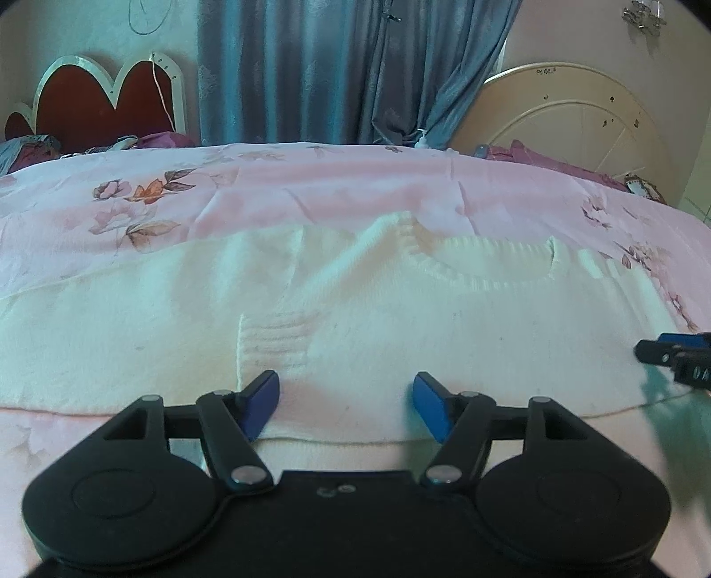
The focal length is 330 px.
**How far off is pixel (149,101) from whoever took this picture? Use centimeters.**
~113.7 centimeters

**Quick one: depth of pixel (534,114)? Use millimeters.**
~1239 millimeters

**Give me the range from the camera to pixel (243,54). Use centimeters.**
~103.1 centimeters

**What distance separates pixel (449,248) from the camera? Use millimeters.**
~254 millimeters

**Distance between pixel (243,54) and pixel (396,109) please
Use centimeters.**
~70.7 centimeters

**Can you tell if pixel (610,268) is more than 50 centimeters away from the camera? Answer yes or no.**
no

